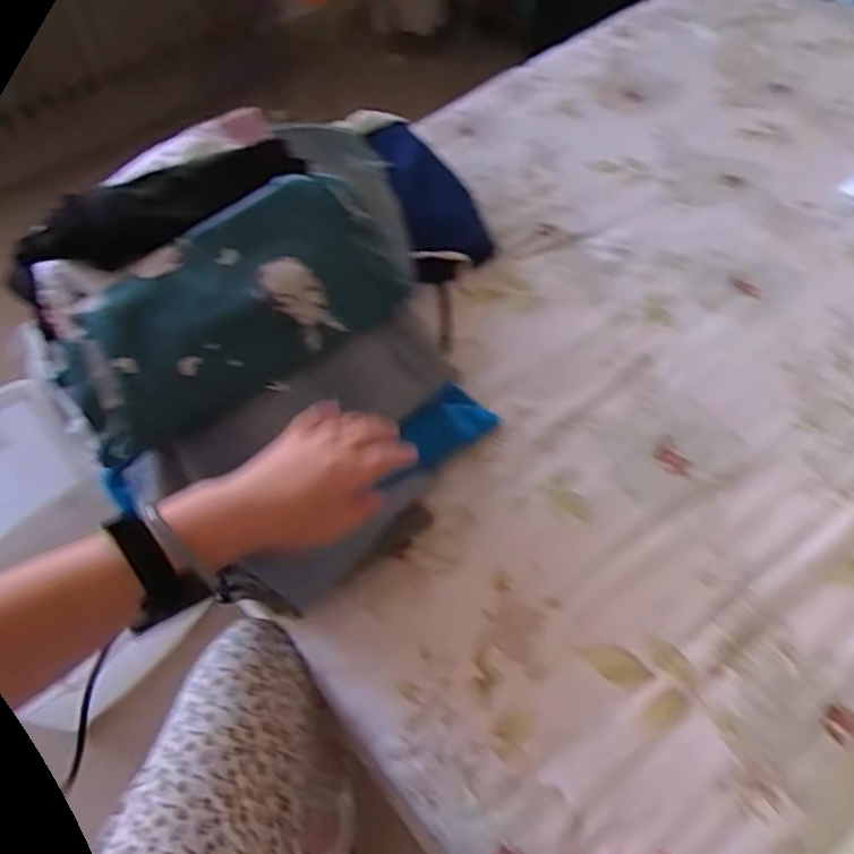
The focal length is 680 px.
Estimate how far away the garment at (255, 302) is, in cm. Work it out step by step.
Edges: (74, 399), (375, 222)
True size: about 32.0 cm
Size in pixels = sqrt((375 - 74)^2 + (399 - 222)^2) = 349 px
Depth = focal length * true size / size in pixels = 680 * 32.0 / 349 = 62.3 cm
